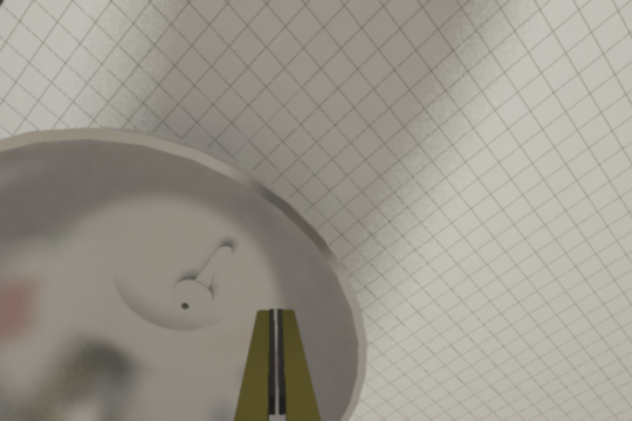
The bowl near column 95, row 278: still ahead of the fingertips after they advance 3 cm in the direction they face? -> yes
Along the approach axis only, how far from the fingertips to point column 145, row 50? (Unit: centimetres) A rough figure will do. Just the number. -> 4
What 3D move, in the hand's own frame, puts the fingertips on point column 203, row 35? (Unit: centimetres) A rough figure will do. Just the number. Use signs: + is right and up and forward. -> -3, +10, +4
What is the forward (approach-axis) distance from the jaw tips to point column 599, row 40? (Unit: centimetres) A rough figure will do. Just the number. -> 4
For alignment with point column 145, row 50, how should the TCP move sideways and vertically in the tool frame? (Unit: centimetres) A rough figure will do. Just the number. Positive means right and up. -> -5, +10
The bowl near column 95, row 278 is to the right of the end effector, true? -> no
Along the hand's up/down axis, how far is point column 599, row 40 from the gripper's pointing line? (Unit: centimetres) A rough figure will do. Just the number. Count up as positive. -> +10
